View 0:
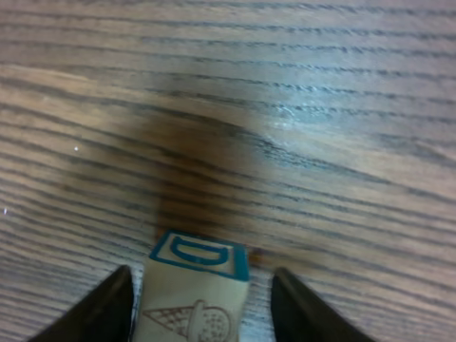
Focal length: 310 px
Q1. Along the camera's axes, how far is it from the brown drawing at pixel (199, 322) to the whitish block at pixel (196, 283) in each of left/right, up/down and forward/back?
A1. Left 0.1 centimeters, then up 1.0 centimeters, then forward 0.0 centimeters

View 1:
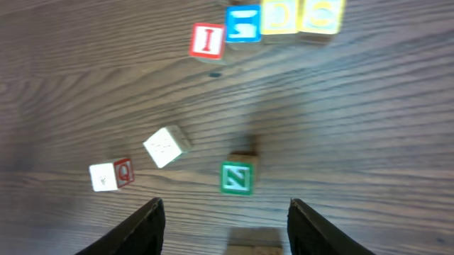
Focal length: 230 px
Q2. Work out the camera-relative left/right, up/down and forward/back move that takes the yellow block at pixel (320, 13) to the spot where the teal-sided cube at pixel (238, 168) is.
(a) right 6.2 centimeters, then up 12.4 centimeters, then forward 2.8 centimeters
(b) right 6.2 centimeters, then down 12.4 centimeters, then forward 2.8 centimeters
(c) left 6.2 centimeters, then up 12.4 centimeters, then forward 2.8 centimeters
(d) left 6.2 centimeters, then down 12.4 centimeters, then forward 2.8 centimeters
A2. (d) left 6.2 centimeters, then down 12.4 centimeters, then forward 2.8 centimeters

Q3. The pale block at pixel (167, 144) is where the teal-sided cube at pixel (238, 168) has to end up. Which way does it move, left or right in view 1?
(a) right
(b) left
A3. (b) left

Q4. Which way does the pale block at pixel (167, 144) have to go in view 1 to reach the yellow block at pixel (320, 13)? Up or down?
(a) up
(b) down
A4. (a) up

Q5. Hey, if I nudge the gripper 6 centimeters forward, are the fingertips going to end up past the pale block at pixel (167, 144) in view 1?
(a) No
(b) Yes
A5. (a) No

